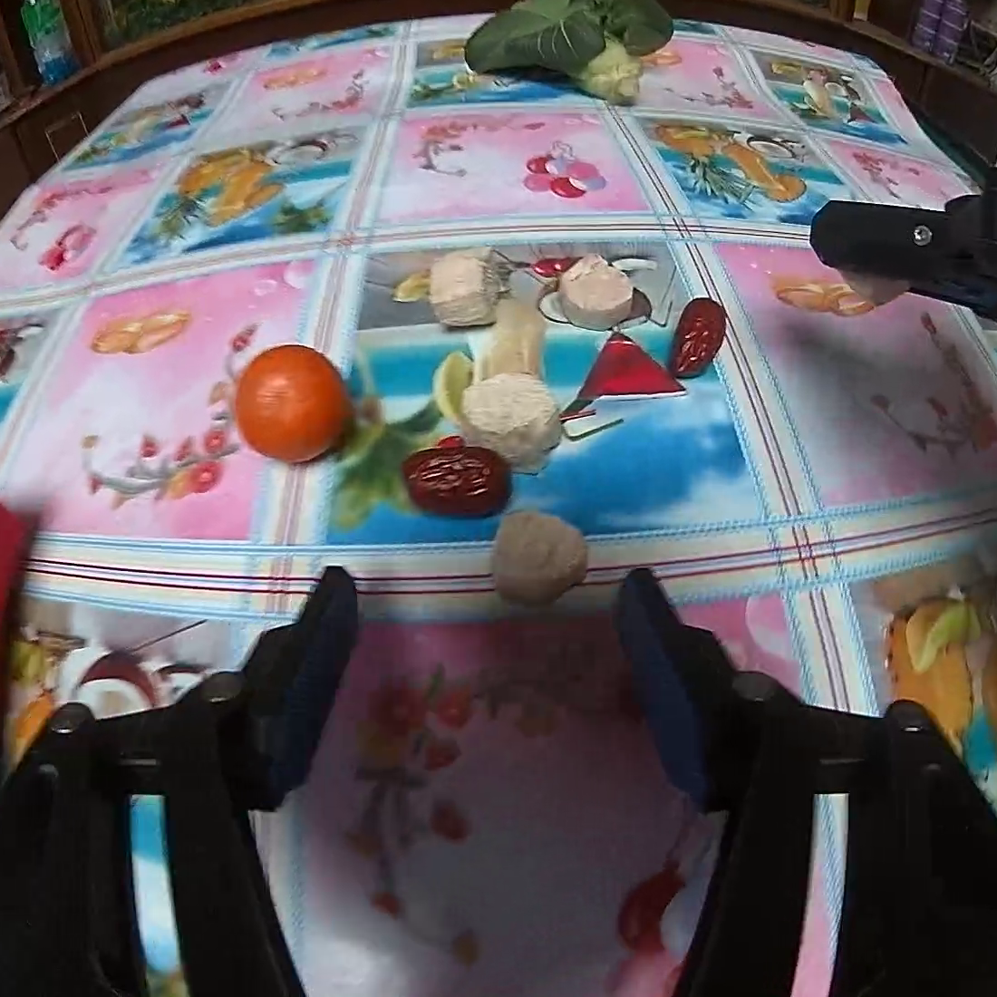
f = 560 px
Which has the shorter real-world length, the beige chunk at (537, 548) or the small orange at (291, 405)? beige chunk
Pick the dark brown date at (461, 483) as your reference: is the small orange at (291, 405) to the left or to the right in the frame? left
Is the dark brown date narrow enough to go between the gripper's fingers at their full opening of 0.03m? yep
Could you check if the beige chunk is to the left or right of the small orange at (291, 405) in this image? right
